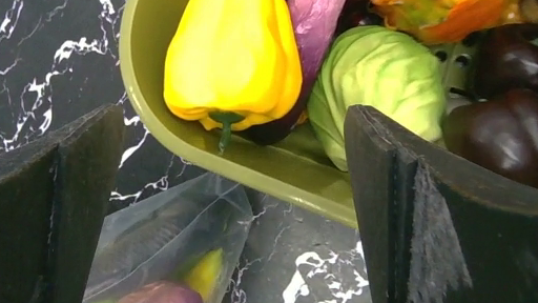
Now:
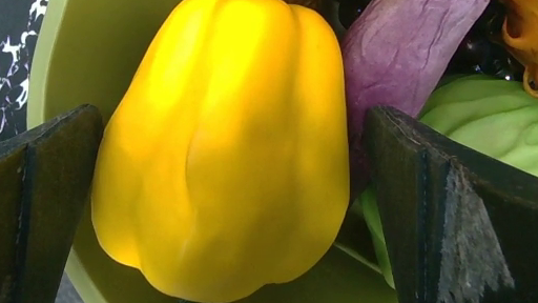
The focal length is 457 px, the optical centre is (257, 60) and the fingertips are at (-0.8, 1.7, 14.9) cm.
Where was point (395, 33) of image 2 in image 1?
out of view
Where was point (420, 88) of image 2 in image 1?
[326, 19]
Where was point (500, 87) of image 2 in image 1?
[374, 28]
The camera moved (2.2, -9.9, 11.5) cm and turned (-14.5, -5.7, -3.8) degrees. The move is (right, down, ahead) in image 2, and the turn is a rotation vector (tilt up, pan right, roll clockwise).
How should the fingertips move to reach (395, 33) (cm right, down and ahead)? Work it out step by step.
Same point in image 1: out of view, so can't triangulate
Depth ~ 14.5 cm
Right of the camera = (x - centre x) * depth / focal length = (395 - 257) * 14.5 / 457 = 4.4 cm
Down from the camera = (y - centre y) * depth / focal length = (33 - 60) * 14.5 / 457 = -0.9 cm
Offset = (right, down, depth) - fingertips = (4.4, -0.9, 14.5) - (-0.8, 1.7, 14.9) = (5.2, -2.6, -0.4) cm
Between the fingers? no
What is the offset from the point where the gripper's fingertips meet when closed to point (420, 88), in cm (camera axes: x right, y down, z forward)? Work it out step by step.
Same point in image 1: (326, 19)
Lens distortion: small
With the camera's turn undone = (326, 19) rotated by (14.5, 5.7, 3.8) degrees = (386, -98)
Parallax in y = -98 - 88 = -186 px
Pixels from centre = -98 - 60 = -158 px
Depth = (focal length * move down - pixels from centre * move ahead) / parallax = (457 * (-9.9) - (-158) * 11.5) / (-186) = (-4524.3 - (-1817)) / (-186) = -2707.3 / (-186) = 14.6 cm
Right of the camera = (x - centre x) * depth / focal length = (420 - 257) * 14.6 / 457 = 5.2 cm
Down from the camera = (y - centre y) * depth / focal length = (88 - 60) * 14.6 / 457 = 0.9 cm
Offset = (right, down, depth) - fingertips = (5.2, 0.9, 14.6) - (-0.8, 1.7, 14.9) = (6.0, -0.8, -0.3) cm
Between the fingers? no
